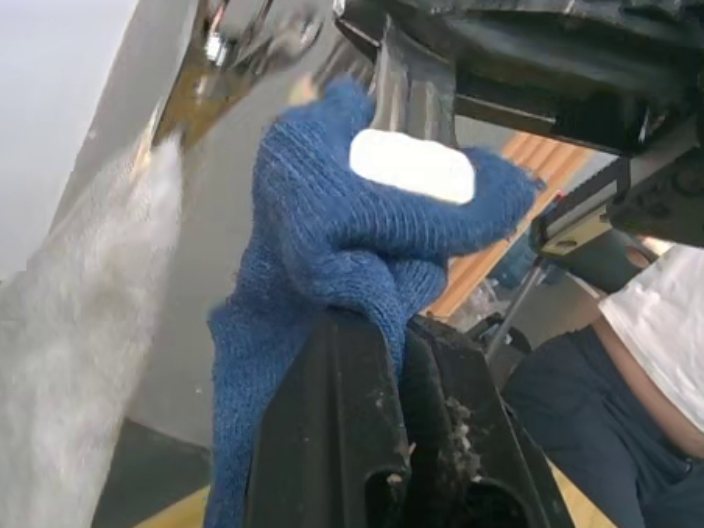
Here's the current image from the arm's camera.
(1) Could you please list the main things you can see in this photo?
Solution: Blue knitted item, black grippers, white fluffy material, person
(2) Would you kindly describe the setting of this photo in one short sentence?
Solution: It looks like an indoor space with a plain grey surface and a person standing nearby.
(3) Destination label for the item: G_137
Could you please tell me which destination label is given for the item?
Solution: G_137
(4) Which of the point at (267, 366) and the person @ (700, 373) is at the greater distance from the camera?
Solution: The person @ (700, 373).
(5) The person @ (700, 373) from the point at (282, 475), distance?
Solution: Close to 96.4 cm.
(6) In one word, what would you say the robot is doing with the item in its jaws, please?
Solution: Gripping
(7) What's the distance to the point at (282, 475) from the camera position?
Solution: 6.2 cm, roughly.
